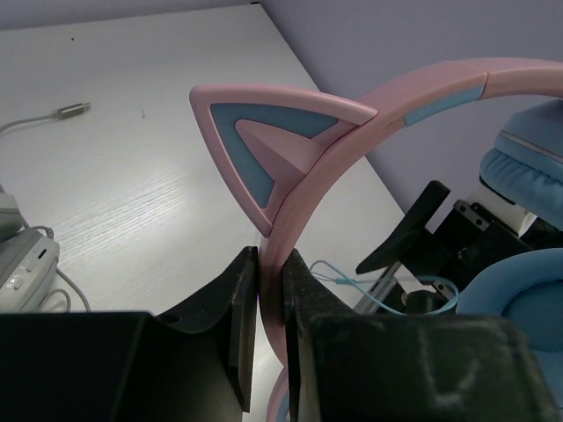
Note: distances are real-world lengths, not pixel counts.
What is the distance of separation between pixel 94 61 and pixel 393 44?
57.5cm

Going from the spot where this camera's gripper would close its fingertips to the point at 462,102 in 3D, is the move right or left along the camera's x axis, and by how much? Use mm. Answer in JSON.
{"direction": "right", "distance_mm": 58}

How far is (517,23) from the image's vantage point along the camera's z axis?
57.6cm

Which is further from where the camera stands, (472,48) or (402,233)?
(472,48)

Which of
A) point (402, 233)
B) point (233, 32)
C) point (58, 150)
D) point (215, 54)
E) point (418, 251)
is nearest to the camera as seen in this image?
point (402, 233)

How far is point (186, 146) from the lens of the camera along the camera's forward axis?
1.987 feet

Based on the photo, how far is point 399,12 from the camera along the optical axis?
0.68 m

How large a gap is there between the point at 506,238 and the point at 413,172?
0.54m

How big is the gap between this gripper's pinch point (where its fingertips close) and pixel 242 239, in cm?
45.8

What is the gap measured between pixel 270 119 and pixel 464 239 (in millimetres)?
308

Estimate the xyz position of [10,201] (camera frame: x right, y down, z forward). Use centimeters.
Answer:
(-30.6, -1.6, 38.1)

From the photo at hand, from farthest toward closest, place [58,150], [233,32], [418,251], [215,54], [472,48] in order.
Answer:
[233,32], [215,54], [472,48], [58,150], [418,251]

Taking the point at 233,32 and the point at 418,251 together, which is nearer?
the point at 418,251

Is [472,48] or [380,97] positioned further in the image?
[472,48]

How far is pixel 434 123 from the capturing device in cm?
74.1

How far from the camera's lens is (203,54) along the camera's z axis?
0.70 m

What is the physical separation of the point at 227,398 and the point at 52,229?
48.1cm

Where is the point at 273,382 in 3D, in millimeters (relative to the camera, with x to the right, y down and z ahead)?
(-17, 265, 543)

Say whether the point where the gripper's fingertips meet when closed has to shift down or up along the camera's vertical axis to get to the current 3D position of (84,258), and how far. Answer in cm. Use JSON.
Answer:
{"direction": "down", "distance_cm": 4.1}

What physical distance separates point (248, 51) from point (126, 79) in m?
0.30

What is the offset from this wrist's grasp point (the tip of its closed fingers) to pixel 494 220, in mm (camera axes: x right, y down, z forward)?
(204, -12, 172)

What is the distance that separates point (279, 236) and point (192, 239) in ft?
1.51

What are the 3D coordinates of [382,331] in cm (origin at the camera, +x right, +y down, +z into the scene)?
(0.9, 1.1, 3.3)

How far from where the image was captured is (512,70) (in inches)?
3.80

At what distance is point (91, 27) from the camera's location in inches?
22.97

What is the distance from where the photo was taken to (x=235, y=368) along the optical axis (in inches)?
3.14

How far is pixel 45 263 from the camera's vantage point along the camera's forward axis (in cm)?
36.8
